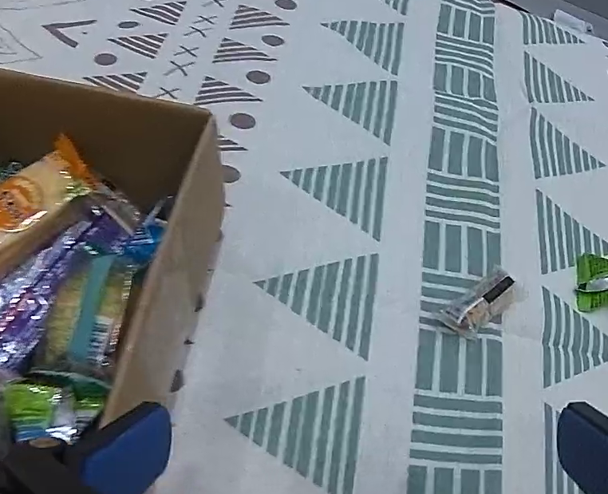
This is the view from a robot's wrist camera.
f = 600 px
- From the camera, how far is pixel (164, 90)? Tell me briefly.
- Maybe 16 inches.
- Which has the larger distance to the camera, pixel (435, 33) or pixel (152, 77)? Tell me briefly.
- Pixel (435, 33), I'd say.
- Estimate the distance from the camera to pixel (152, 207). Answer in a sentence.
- It's about 13 inches away.
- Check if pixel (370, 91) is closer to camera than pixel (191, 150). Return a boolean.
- False
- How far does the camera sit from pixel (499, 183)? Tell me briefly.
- Approximately 16 inches.
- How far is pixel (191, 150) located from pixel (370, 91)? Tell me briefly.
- About 8 inches, straight-line.
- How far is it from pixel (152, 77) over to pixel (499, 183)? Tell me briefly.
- 11 inches or so.
